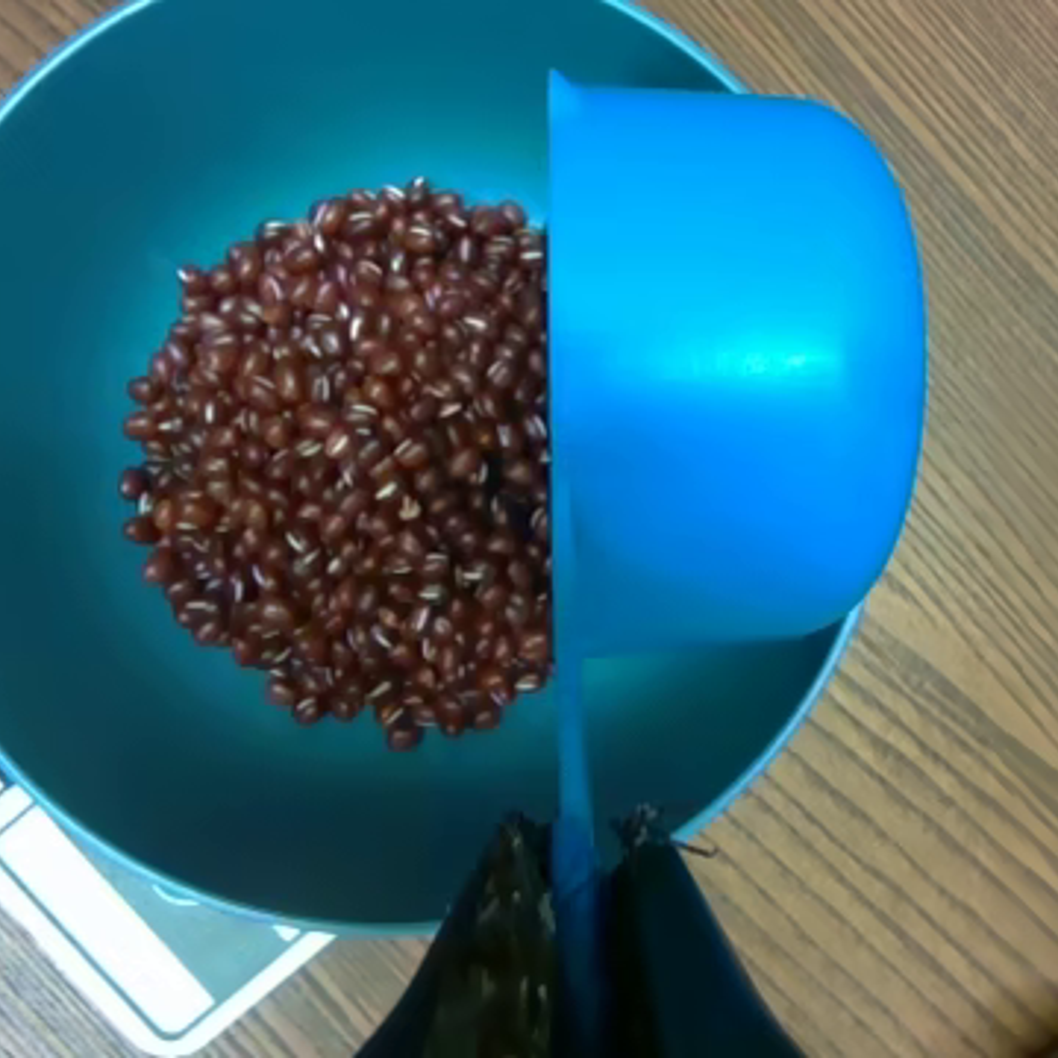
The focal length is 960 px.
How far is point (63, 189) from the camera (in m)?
0.171
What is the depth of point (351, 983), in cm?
25.4
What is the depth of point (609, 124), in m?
0.121
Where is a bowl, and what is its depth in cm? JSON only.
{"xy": [216, 113], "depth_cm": 18.3}
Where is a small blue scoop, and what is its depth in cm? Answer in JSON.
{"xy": [739, 289], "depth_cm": 11.6}
